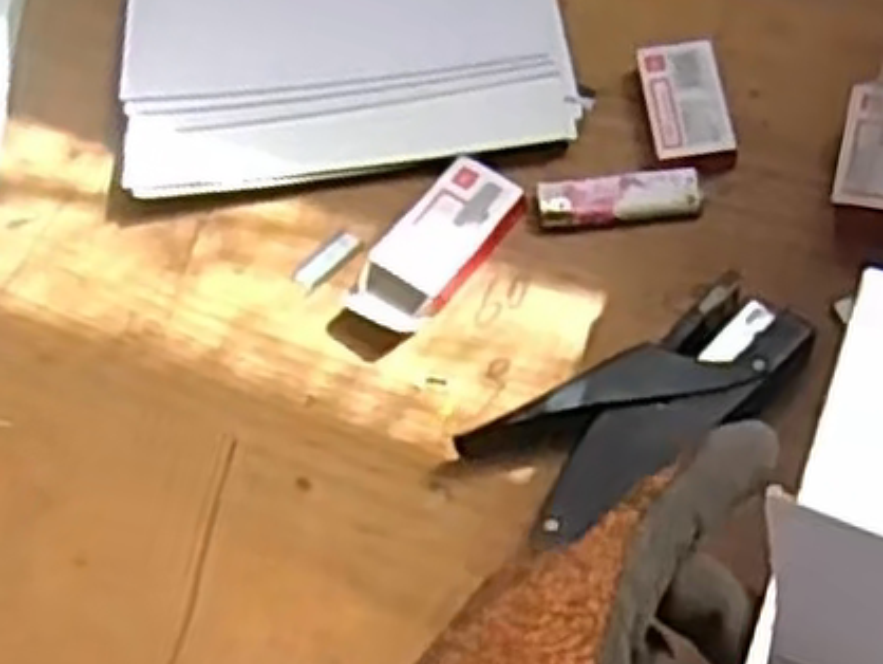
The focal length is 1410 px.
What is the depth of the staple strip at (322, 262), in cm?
63.7
